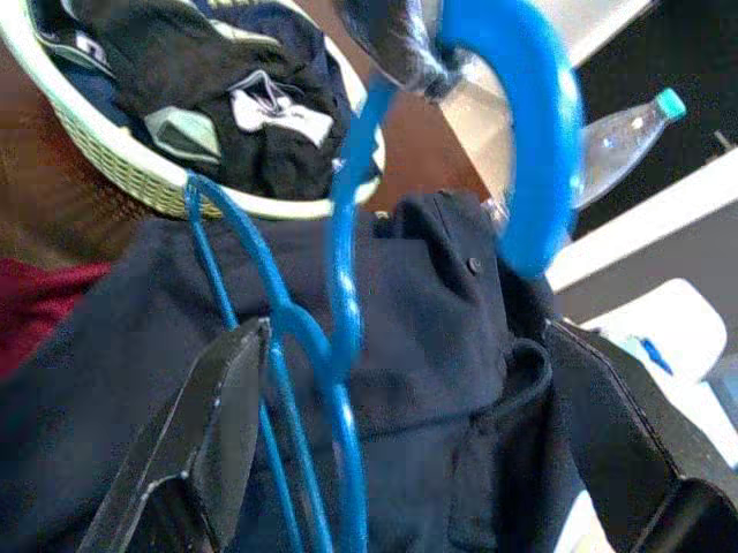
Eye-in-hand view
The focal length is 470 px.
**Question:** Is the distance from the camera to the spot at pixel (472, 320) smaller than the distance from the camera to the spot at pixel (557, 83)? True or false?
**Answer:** false

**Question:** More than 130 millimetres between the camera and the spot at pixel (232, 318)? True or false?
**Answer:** true

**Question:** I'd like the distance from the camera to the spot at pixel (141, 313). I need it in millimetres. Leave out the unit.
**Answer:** 223

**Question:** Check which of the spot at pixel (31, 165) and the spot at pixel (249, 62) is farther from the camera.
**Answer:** spot at pixel (249, 62)

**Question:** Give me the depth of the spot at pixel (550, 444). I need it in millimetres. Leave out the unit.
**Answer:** 235

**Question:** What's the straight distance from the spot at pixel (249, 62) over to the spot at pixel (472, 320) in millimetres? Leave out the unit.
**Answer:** 299

